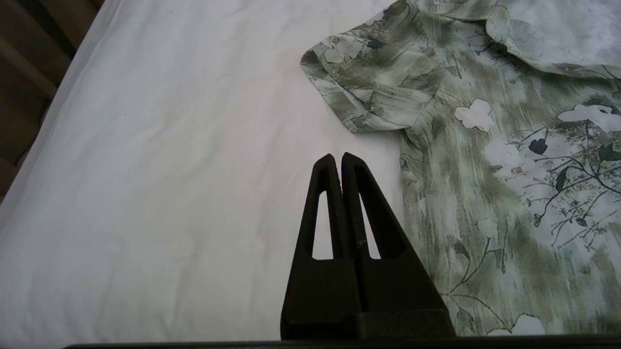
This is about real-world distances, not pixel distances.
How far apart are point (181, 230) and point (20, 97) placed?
1.276 meters

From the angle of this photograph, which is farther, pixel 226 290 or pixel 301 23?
pixel 301 23

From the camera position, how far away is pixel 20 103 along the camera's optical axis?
1105mm

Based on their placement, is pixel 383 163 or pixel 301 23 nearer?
pixel 383 163

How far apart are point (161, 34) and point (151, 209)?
0.270 m

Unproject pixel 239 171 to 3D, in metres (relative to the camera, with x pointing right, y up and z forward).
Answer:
(-0.074, 0.008, 0.318)

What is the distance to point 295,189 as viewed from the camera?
0.304m

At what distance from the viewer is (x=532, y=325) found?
0.237m

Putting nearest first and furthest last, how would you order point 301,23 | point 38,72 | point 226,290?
point 226,290, point 301,23, point 38,72

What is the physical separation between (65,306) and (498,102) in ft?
1.522

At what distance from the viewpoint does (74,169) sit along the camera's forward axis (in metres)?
0.328

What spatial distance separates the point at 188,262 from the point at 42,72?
1.384 metres

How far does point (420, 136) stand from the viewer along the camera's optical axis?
311 millimetres

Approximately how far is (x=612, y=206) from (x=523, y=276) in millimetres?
107

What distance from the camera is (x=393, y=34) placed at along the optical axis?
39.1 centimetres

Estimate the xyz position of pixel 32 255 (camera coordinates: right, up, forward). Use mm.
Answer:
(-259, -70, 286)

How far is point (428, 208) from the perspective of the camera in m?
0.272

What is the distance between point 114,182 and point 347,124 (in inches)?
9.82

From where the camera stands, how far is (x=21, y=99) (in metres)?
1.107

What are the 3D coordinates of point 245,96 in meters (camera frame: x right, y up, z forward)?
(-0.079, 0.098, 0.367)

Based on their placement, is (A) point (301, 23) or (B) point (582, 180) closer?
(B) point (582, 180)

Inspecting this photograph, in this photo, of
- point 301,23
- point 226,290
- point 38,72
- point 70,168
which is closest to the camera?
point 226,290

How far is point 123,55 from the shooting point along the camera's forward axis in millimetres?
411
